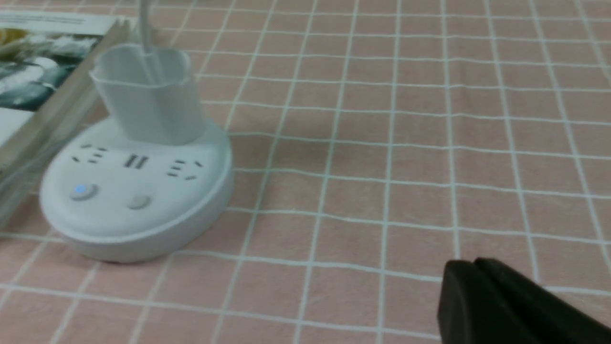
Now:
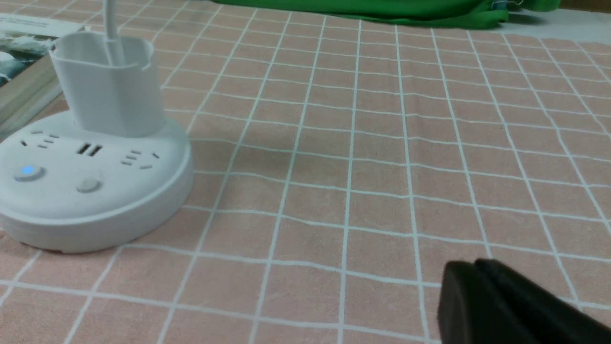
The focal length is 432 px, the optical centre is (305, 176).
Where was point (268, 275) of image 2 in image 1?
[310, 279]
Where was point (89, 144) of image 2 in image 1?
[135, 156]
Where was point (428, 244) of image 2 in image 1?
[469, 237]
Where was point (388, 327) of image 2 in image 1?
[426, 330]
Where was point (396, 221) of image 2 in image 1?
[437, 213]
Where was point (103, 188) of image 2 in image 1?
[153, 203]
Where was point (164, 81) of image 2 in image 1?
[201, 68]
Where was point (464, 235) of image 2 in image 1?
[507, 227]
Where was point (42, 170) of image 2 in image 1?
[94, 188]
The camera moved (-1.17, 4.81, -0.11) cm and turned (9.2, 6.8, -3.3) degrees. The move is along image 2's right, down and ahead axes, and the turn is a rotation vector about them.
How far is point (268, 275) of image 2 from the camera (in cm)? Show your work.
Match in image 1: (310, 279)
Lens distortion: small
With the camera's turn undone = (310, 279) rotated by (-9.2, -6.8, 3.3) degrees = (249, 356)
Shift in y = 356 - 275 = 81 px
Pixels from centre = 356 - 176 = 180 px
Depth = (focal length · move down - pixels from centre · move ahead) / shift = (432 · 4.81 - 180 · (-0.11)) / 81 = (2077.92 - (-19.8)) / 81 = 2097.72 / 81 = 25.9 cm
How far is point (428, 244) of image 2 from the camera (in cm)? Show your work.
Match in image 1: (469, 237)
Lens distortion: small
With the camera's turn undone = (469, 237) rotated by (-9.2, -6.8, 3.3) degrees = (412, 314)
Shift in y = 314 - 244 = 70 px
Pixels from centre = 314 - 176 = 138 px
Depth = (focal length · move down - pixels from centre · move ahead) / shift = (432 · 4.81 - 138 · (-0.11)) / 70 = (2077.92 - (-15.18)) / 70 = 2093.1 / 70 = 29.9 cm
